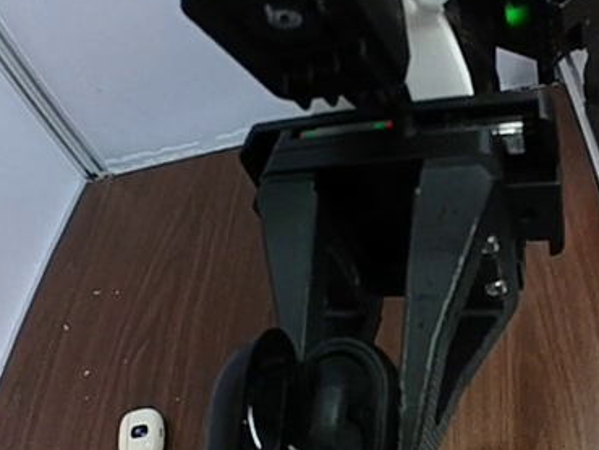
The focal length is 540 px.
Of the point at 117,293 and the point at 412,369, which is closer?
the point at 412,369

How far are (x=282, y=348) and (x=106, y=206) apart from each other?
0.694 meters

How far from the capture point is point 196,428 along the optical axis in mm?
464

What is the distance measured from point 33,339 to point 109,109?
0.356 meters

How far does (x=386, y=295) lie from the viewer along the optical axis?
7.28 inches

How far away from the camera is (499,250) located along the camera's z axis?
142 mm

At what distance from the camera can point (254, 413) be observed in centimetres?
11.2

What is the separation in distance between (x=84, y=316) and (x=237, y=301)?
0.214 meters

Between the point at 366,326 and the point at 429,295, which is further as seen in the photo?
the point at 366,326

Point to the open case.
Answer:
(297, 444)

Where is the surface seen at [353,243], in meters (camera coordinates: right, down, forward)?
(0.017, 0.006, 0.166)

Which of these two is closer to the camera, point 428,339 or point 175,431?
point 428,339

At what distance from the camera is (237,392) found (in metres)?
0.112

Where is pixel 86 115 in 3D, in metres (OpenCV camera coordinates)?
(-0.337, -0.167, 0.803)

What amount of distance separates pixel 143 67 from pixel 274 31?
26.52 inches

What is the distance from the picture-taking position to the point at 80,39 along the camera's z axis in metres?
0.695

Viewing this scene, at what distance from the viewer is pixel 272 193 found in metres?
0.156

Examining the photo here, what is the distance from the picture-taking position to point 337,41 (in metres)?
0.105
